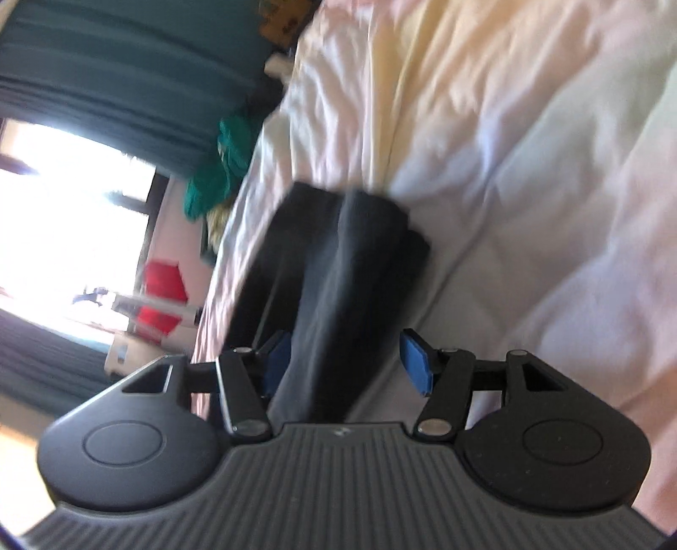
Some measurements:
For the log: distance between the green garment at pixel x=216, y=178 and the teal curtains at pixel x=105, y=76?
90.4 cm

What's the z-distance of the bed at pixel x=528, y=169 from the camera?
15.4 cm

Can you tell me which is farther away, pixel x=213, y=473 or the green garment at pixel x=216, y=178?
the green garment at pixel x=216, y=178

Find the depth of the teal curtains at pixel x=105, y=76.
105.2 cm

